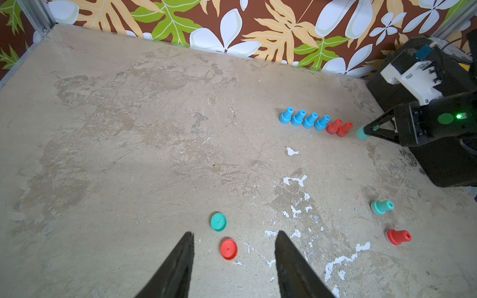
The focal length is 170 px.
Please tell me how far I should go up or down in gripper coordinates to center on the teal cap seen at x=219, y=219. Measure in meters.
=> down 0.138
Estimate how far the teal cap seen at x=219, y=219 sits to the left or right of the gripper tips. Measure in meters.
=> left 0.028
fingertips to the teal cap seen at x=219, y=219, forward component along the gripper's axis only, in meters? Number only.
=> 0.133
